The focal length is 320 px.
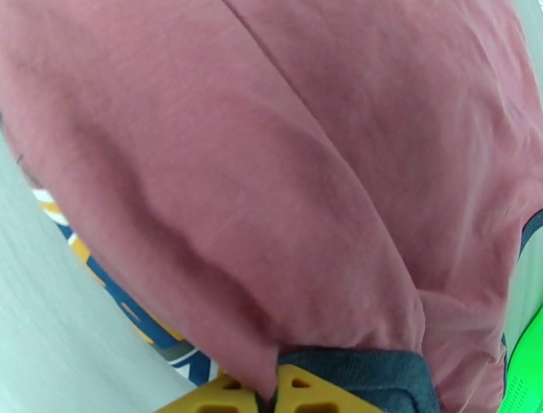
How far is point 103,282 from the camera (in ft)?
0.266

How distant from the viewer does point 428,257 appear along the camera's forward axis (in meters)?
0.133

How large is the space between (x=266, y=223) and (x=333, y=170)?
1.08 inches

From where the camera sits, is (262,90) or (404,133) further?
(404,133)

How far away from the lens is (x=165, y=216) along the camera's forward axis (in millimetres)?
84

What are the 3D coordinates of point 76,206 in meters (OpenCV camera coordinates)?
(-0.052, -0.001, 0.074)

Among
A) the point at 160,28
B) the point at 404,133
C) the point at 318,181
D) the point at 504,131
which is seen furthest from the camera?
the point at 504,131

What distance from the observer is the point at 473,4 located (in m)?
0.128

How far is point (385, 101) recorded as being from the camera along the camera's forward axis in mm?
114

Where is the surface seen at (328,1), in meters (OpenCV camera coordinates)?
(0.021, -0.076, 0.099)

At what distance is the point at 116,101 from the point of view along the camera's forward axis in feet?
0.257

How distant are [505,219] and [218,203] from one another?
167mm

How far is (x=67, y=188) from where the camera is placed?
0.074m

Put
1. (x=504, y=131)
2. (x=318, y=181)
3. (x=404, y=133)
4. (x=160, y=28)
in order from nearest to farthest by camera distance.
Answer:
1. (x=160, y=28)
2. (x=318, y=181)
3. (x=404, y=133)
4. (x=504, y=131)

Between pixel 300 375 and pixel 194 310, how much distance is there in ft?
0.113

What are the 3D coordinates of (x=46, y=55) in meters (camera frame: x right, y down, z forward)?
(-0.067, -0.046, 0.068)

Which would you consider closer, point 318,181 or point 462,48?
point 318,181

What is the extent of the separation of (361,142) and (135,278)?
0.289 ft

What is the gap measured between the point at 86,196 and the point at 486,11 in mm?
227

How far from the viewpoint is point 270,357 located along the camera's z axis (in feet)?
0.298

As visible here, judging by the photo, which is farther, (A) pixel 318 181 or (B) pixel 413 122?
(B) pixel 413 122

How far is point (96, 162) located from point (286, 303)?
7.0 cm

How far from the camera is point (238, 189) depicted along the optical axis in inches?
3.59
